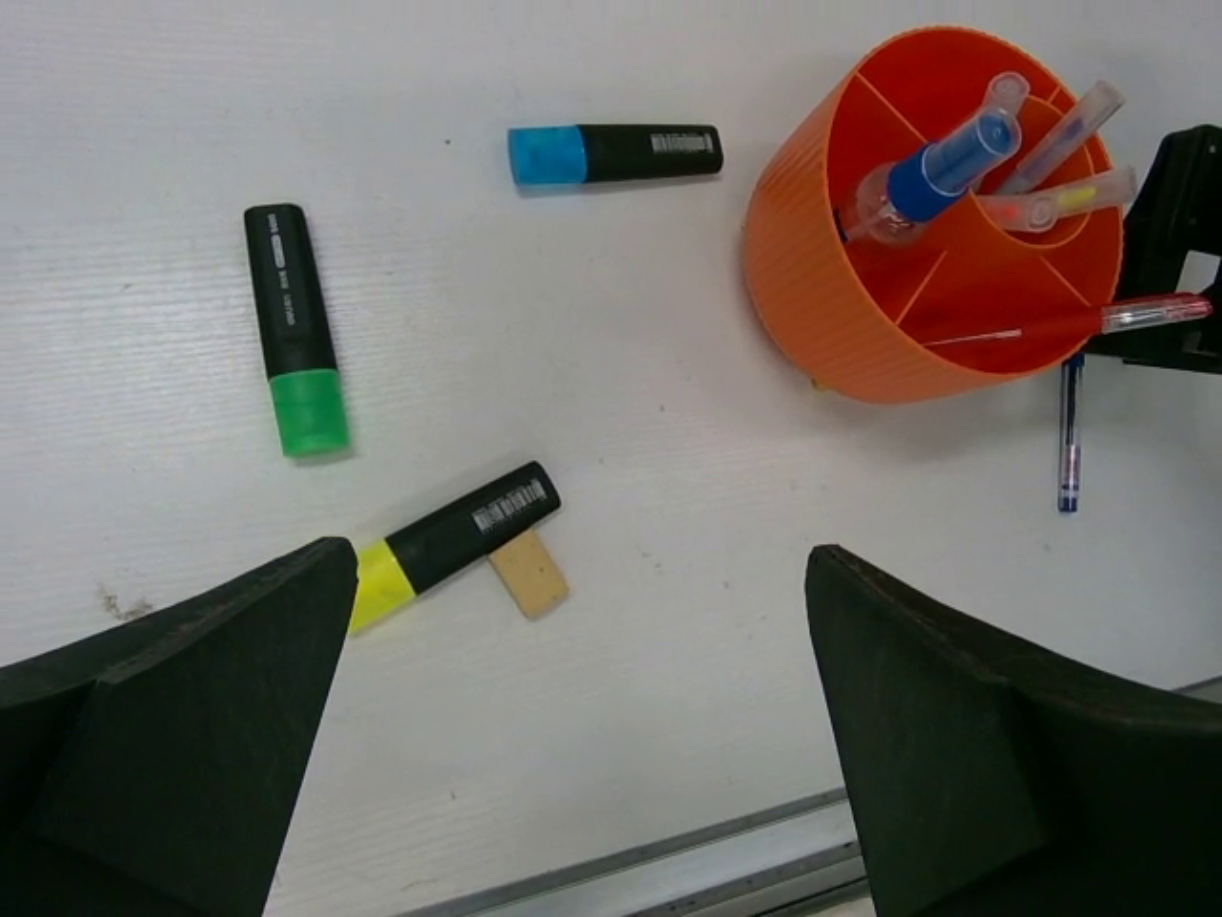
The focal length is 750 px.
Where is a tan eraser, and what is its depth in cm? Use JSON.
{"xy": [531, 577], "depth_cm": 31.8}
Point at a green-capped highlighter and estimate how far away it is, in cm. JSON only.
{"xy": [298, 354], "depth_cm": 29.7}
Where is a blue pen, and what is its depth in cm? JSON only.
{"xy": [1072, 447], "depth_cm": 41.2}
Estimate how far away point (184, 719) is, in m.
0.09
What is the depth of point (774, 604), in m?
0.36
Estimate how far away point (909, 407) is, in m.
0.39
